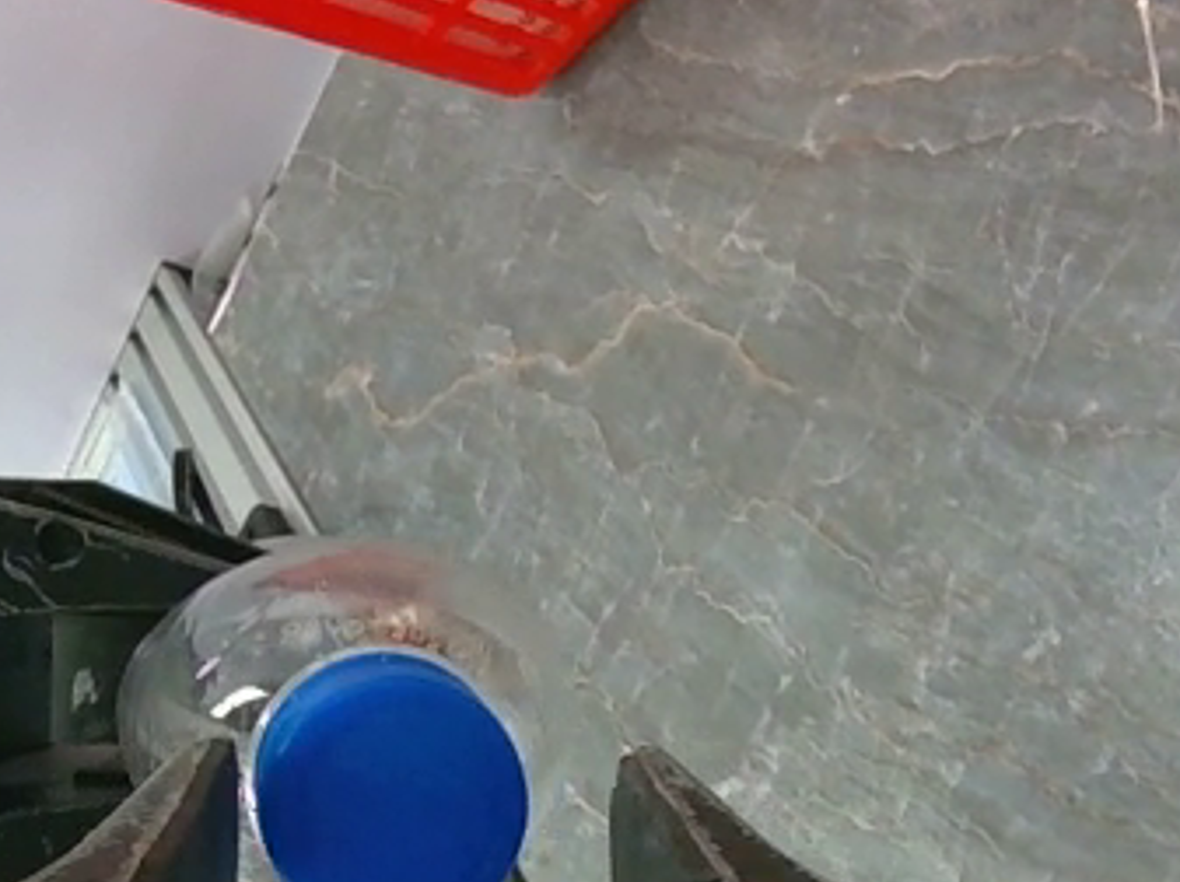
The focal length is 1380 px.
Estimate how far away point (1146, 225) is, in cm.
33.0
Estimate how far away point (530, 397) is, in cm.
50.4
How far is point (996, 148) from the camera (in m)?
0.365
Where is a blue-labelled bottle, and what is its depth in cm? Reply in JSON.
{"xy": [372, 677], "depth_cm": 14.9}
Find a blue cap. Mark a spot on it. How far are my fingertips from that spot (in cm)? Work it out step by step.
Where the fingertips would meet: pixel (422, 772), depth: about 14.9 cm
Blue cap: pixel (390, 778), depth: about 15.0 cm
Forward = object depth - fingertip depth = 15.0 - 14.9 = 0.1 cm
Right of the fingertips: about -0.4 cm
Down from the fingertips: about 0.1 cm
Total distance = sqrt(forward^2 + right^2 + down^2) = sqrt(0.1^2 + (-0.4)^2 + 0.1^2) = 0.4 cm
